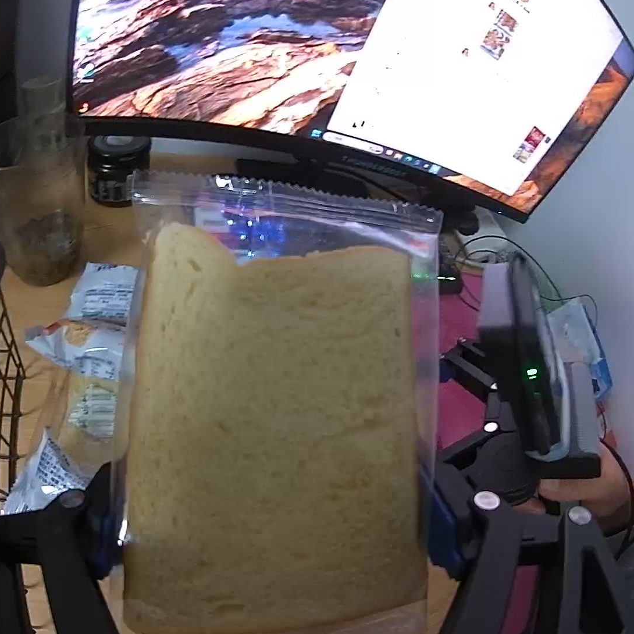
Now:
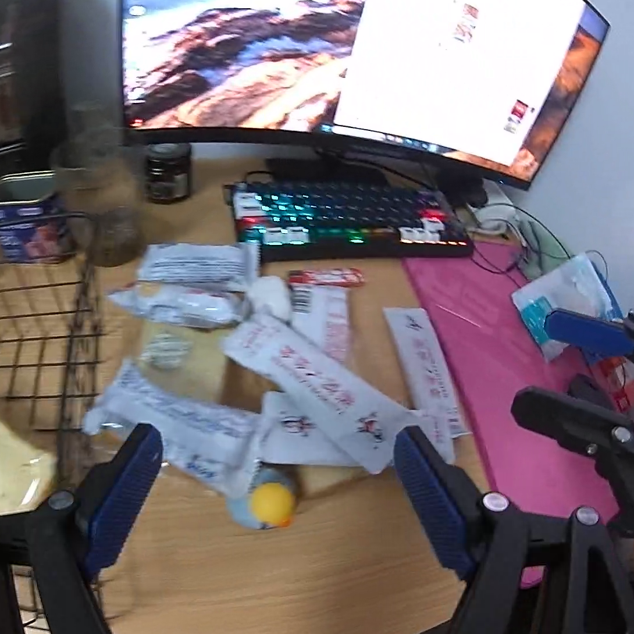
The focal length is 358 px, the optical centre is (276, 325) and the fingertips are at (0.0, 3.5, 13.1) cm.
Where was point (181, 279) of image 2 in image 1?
[121, 315]
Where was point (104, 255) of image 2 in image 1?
[34, 273]
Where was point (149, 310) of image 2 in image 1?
[77, 362]
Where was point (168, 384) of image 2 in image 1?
[96, 462]
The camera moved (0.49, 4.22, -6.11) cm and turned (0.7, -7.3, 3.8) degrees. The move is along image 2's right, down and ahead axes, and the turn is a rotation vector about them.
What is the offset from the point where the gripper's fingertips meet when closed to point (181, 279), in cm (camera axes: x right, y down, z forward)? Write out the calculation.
Match in image 1: (121, 315)
Lens distortion: small
With the camera's turn undone = (121, 315) rotated by (-0.7, 7.3, -3.8) degrees = (172, 328)
Disparity in y = 328 − 279 = 49 px
Pixels from centre = 328 − 325 = 3 px
Depth = (focal length × move down − pixels from centre × move ahead) / disparity = (358 × 4.22 − 3 × (-6.11)) / 49 = (1510.76 − (-18.33)) / 49 = 1529.09 / 49 = 31.2 cm
Right of the camera ≈ -8.5 cm
Down from the camera ≈ -4.1 cm
From the fingertips = (right, down, depth) − fingertips = (-8.5, -4.1, 31.2) − (0.0, 3.5, 13.1) = (-8.5, -7.6, 18.1) cm
Would the fingertips close on that exact spot? no
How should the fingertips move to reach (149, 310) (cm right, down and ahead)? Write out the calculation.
Match in image 1: (77, 362)
Lens distortion: too large to triangulate
Depth by eye ≈ 26.2 cm
Right of the camera ≈ -9.7 cm
Down from the camera ≈ -1.1 cm
From the fingertips = (right, down, depth) − fingertips = (-9.7, -1.1, 26.2) − (0.0, 3.5, 13.1) = (-9.7, -4.6, 13.1) cm
Would the fingertips close on that exact spot? no
